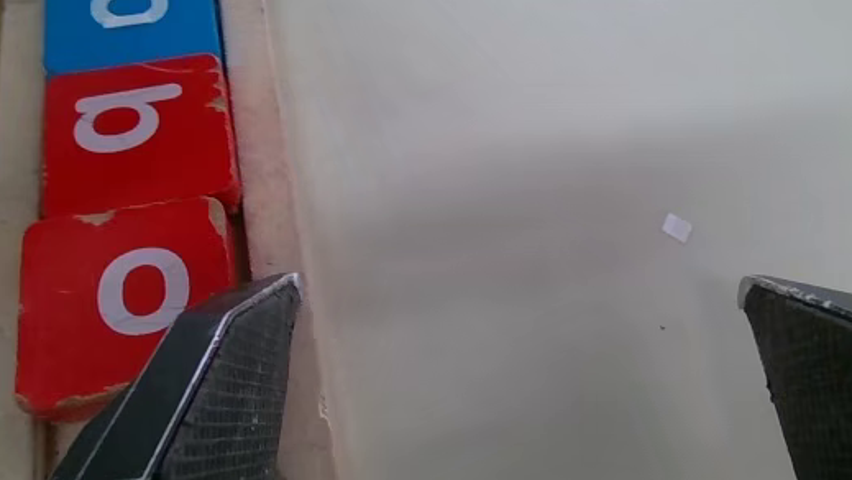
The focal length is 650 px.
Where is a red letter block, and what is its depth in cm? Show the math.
Pixel: (140, 135)
Endpoints: (45, 138), (232, 131)
Span in the image = sqrt((232 - 45)**2 + (138 - 131)**2) = 187 px
True span ~ 3.0 cm
Distance = focal length * true span / span in the image = 650 * 3.0 / 187 = 10.4 cm
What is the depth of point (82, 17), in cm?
11.8
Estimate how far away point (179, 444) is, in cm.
6.0
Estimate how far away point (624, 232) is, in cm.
12.2
